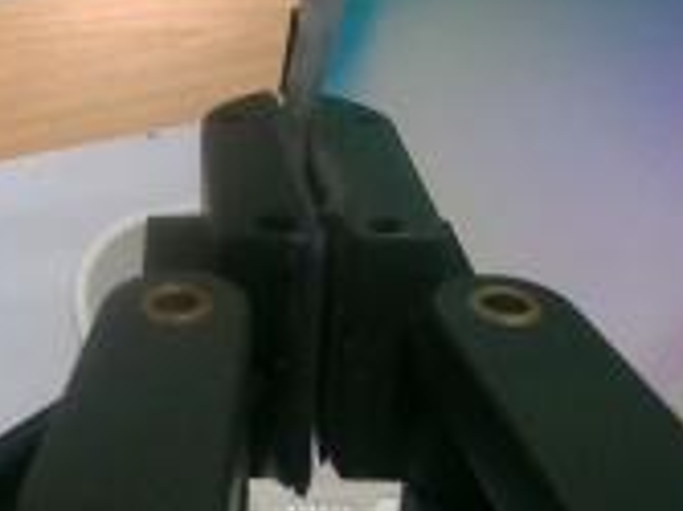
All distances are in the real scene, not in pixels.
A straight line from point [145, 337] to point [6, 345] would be 21.3 centimeters long.
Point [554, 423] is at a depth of 6.8 centimeters.
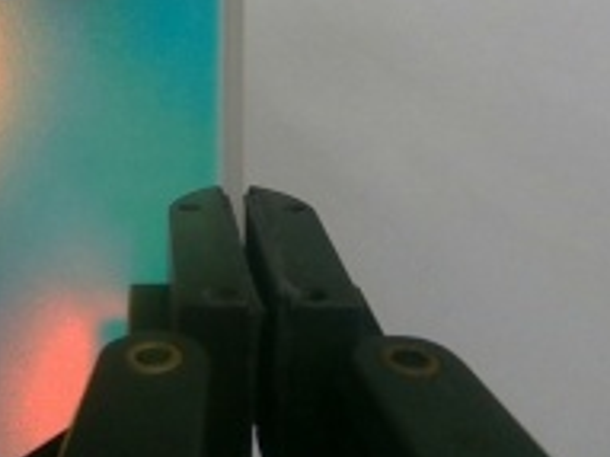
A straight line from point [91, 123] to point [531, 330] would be 20.1 centimeters long.
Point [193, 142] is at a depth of 10.7 centimeters.
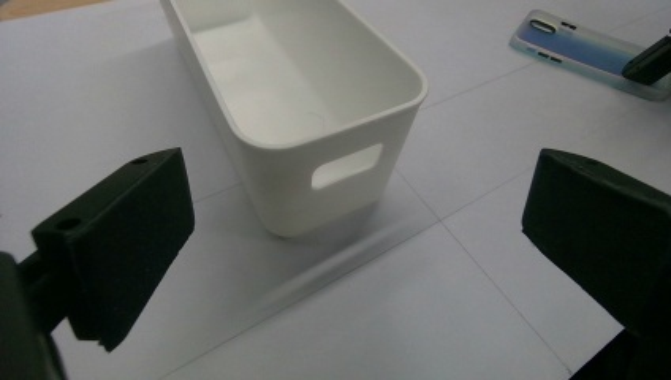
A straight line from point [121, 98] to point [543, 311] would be 34.7 centimeters long.
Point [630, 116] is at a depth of 30.4 centimeters.
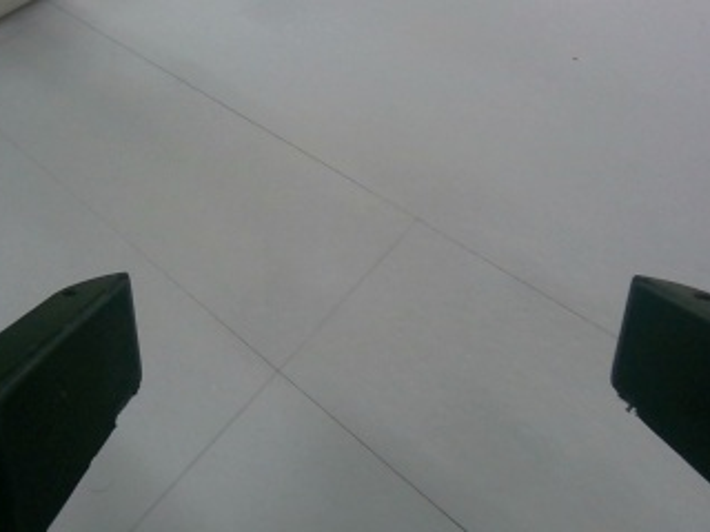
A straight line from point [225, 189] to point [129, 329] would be 16.2 centimeters long.
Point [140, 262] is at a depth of 21.7 centimeters.
